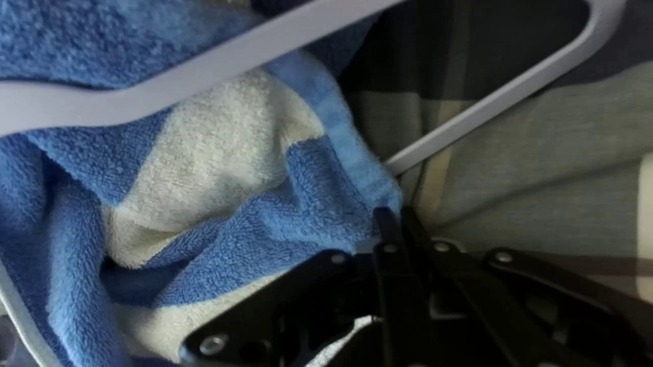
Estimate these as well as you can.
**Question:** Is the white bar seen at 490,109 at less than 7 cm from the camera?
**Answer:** no

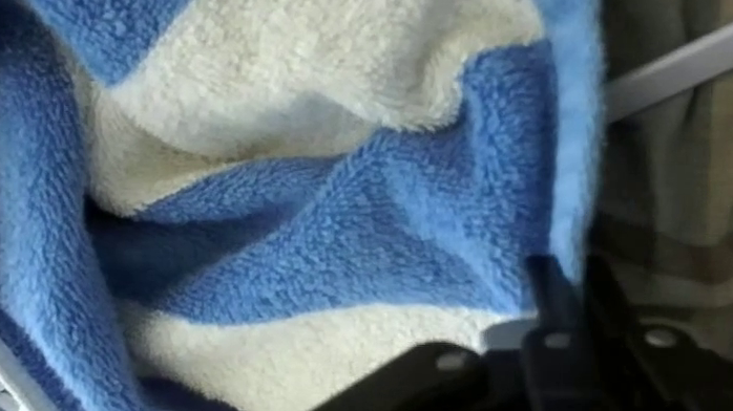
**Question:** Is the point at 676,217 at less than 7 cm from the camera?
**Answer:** no

